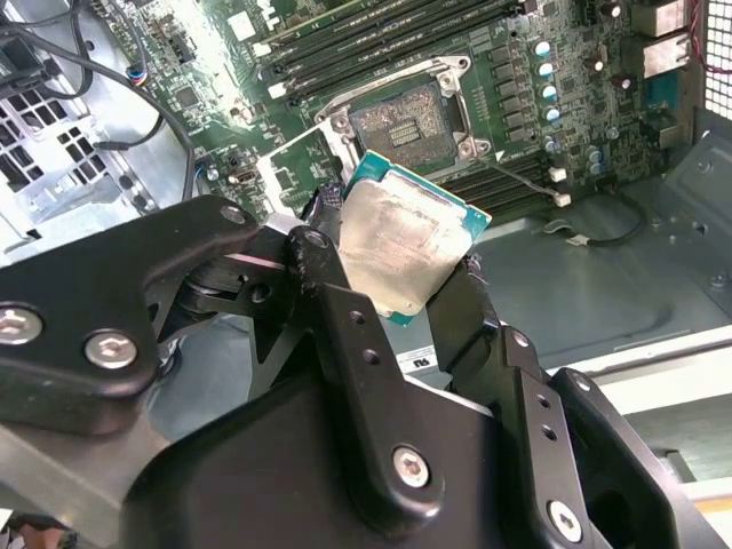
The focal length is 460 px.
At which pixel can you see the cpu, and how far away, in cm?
(406, 245), 13.8 cm

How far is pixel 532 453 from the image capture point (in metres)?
0.077

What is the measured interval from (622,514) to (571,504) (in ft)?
0.091

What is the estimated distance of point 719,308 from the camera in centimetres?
21.5

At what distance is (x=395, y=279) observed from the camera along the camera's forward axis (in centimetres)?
14.3

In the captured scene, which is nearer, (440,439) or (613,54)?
(440,439)

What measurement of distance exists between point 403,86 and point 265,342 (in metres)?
0.222

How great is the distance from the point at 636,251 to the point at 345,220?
0.700 ft

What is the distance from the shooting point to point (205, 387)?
318 mm

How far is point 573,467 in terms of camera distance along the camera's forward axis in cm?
7.9

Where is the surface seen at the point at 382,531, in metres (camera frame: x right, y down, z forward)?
(0.002, 0.034, 0.058)

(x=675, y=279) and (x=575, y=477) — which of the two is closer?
(x=575, y=477)

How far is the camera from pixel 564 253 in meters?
0.295

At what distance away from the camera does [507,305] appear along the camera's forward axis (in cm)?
27.5

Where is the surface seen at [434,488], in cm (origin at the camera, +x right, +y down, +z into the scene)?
(1.0, 2.9, 6.1)

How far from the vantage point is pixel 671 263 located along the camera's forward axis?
0.250m

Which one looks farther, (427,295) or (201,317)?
(427,295)
